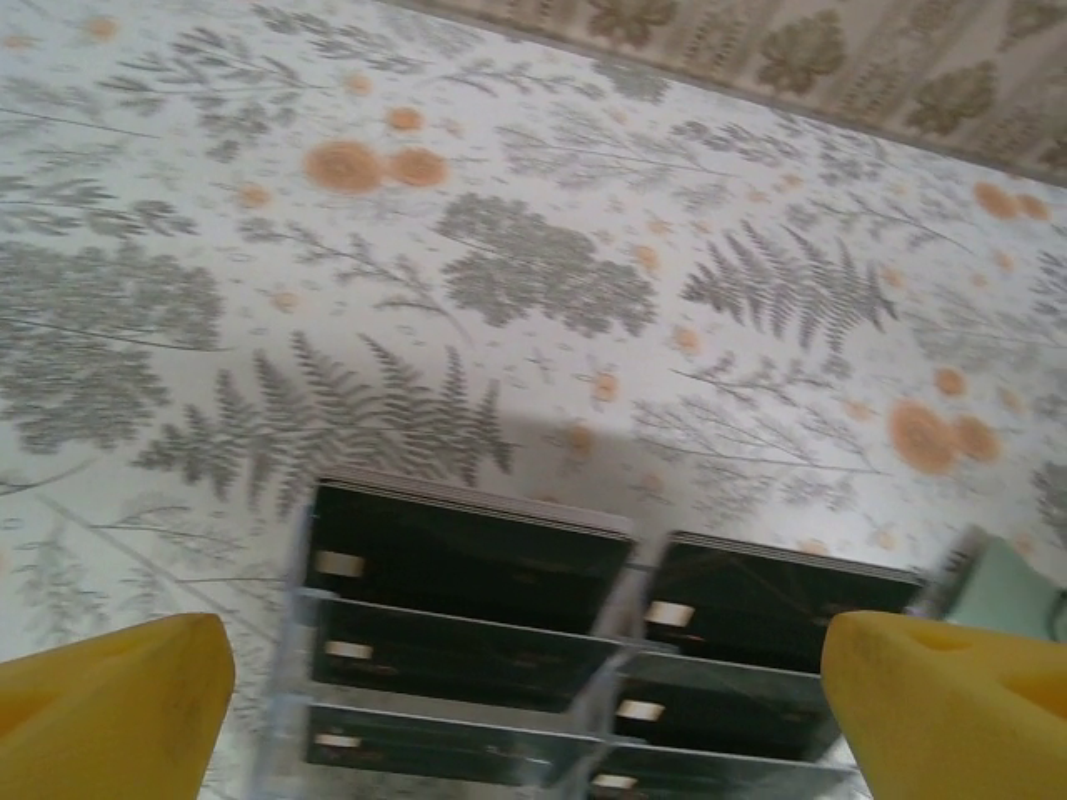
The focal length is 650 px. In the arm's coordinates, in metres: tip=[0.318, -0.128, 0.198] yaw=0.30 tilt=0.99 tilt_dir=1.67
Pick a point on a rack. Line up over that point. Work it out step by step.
Rack: at (621, 660)
Where the gripper would land: (432, 707)
Offset right in the picture ≈ 0.049 m
Offset up in the picture ≈ 0.010 m
Picture right, in the arm's axes = (cos(yaw), sin(yaw)) = (cos(0.30), sin(0.30)) = (0.955, 0.296)
Picture up, in the arm's axes = (-sin(yaw), cos(yaw)) = (-0.296, 0.955)
Move = offset right × picture right + offset up × picture up = 0.049 × (0.955, 0.296) + 0.010 × (-0.296, 0.955) = (0.044, 0.024) m
New position = tip + move = (0.318, -0.128) + (0.044, 0.024) = (0.362, -0.104) m
Length of the move = √(0.044² + 0.024²) = 0.050 m
Already lined up (within 0.02 m)? 0.050 ≥ 0.02, so no
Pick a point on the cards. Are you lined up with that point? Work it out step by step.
Cards: at (465, 549)
Where the gripper would land: (432, 707)
Offset right in the picture ≈ 0.000 m
Offset up in the picture ≈ 0.036 m
Picture right, in the arm's axes = (cos(yaw), sin(yaw)) = (cos(0.30), sin(0.30)) = (0.955, 0.296)
Picture up, in the arm's axes = (-sin(yaw), cos(yaw)) = (-0.296, 0.955)
Move = offset right × picture right + offset up × picture up = 0.000 × (0.955, 0.296) + 0.036 × (-0.296, 0.955) = (-0.011, 0.034) m
New position = tip + move = (0.318, -0.128) + (-0.011, 0.034) = (0.307, -0.094) m
Length of the move = √((-0.011)² + 0.034²) = 0.036 m
Lined up (within 0.02 m)? 0.036 ≥ 0.02, so no
